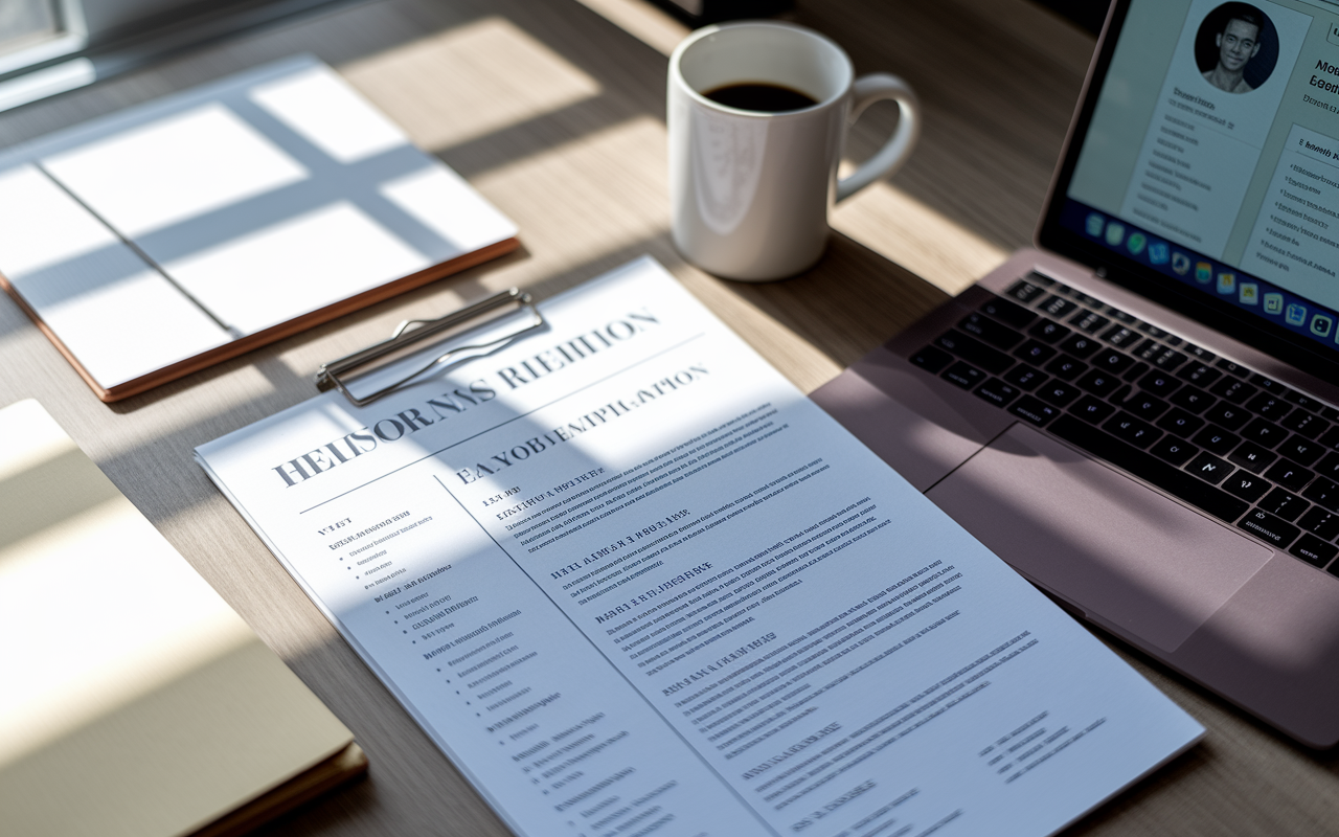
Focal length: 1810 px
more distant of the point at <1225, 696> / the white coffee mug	The white coffee mug.
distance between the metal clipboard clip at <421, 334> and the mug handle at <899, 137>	212 mm.
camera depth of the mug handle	742 mm.
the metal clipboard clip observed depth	694 mm.
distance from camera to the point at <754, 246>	724 mm.
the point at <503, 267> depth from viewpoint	737 mm.
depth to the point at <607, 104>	823 mm.
